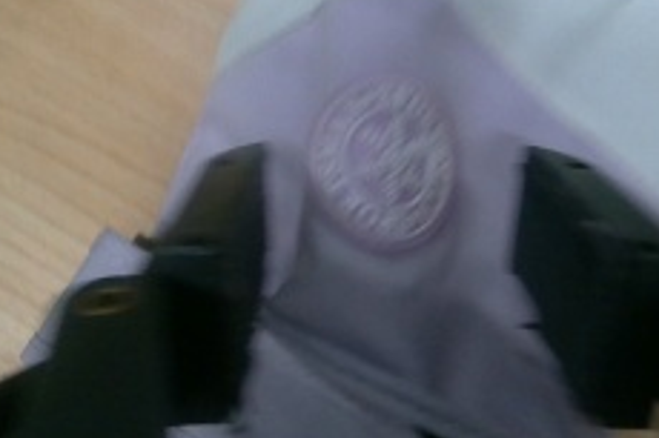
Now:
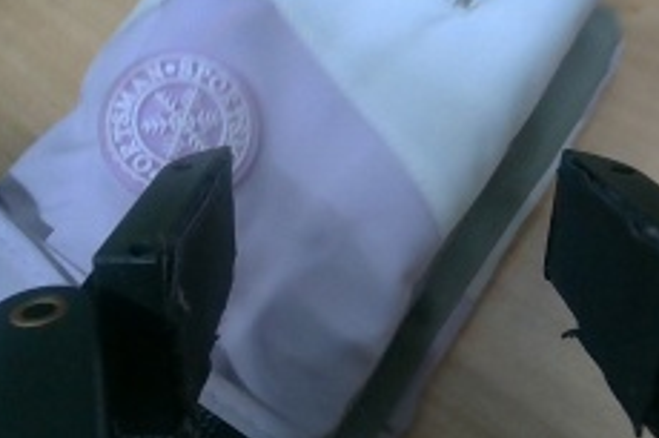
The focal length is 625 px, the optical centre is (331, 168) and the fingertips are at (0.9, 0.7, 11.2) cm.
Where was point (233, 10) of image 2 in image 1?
[406, 14]
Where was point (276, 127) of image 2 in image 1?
[470, 141]
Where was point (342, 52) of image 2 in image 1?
[528, 49]
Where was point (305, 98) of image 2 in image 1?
[496, 104]
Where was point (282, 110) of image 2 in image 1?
[473, 120]
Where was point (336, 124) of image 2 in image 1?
[534, 128]
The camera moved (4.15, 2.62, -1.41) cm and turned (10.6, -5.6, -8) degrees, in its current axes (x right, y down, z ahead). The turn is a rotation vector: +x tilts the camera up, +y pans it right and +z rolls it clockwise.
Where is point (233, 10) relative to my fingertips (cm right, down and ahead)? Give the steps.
Match in image 1: (406, 14)
Lens distortion: small
With the camera's turn undone = (406, 14) rotated by (-10.6, 5.6, 8) degrees = (479, 147)
Parallax in x = 479 - 233 = 246 px
Pixels from centre = 479 - 331 = 148 px
Depth = (focal length × move right - pixels from centre × move ahead) / parallax = (625 × 4.15 - 148 × (-1.41)) / 246 = (2593.75 - (-208.68)) / 246 = 2802.43 / 246 = 11.4 cm
Right of the camera = (x - centre x) × depth / focal length = (233 - 331) × 11.4 / 625 = -1.8 cm
Down from the camera = (y - centre y) × depth / focal length = (10 - 168) × 11.4 / 625 = -2.9 cm
Offset = (right, down, depth) - fingertips = (-1.8, -2.9, 11.4) - (0.9, 0.7, 11.2) = (-2.7, -3.6, 0.2) cm
If I closed now, would that point be between the fingertips? no
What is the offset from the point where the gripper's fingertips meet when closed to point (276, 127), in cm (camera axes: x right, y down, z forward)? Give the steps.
Match in image 1: (470, 141)
Lens distortion: small
With the camera's turn undone = (470, 141) rotated by (-10.6, 5.6, 8) degrees = (532, 283)
Parallax in x = 532 - 276 = 256 px
Pixels from centre = 532 - 331 = 201 px
Depth = (focal length × move right - pixels from centre × move ahead) / parallax = (625 × 4.15 - 201 × (-1.41)) / 256 = (2593.75 - (-283.41)) / 256 = 2877.16 / 256 = 11.2 cm
Right of the camera = (x - centre x) × depth / focal length = (276 - 331) × 11.2 / 625 = -1.0 cm
Down from the camera = (y - centre y) × depth / focal length = (127 - 168) × 11.2 / 625 = -0.7 cm
Offset = (right, down, depth) - fingertips = (-1.0, -0.7, 11.2) - (0.9, 0.7, 11.2) = (-1.9, -1.4, 0.0) cm
If I closed now, would that point be between the fingertips? maybe
